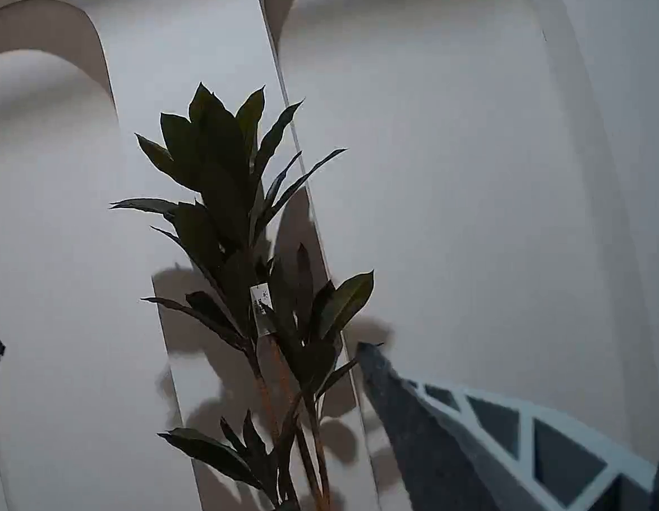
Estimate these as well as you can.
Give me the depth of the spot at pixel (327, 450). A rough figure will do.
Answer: 1.5 meters
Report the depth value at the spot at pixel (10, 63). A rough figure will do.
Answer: 1.7 meters
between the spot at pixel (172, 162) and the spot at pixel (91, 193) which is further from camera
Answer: the spot at pixel (91, 193)
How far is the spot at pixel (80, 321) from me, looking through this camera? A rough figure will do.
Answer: 1.7 meters
